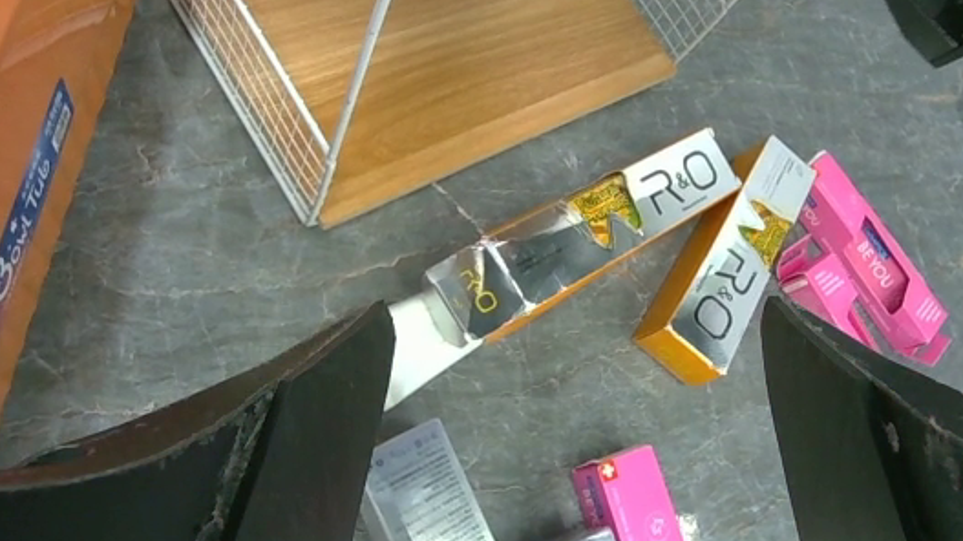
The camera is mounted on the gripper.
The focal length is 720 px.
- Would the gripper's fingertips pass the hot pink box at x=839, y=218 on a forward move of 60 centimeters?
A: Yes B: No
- A
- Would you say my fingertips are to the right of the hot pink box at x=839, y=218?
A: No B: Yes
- A
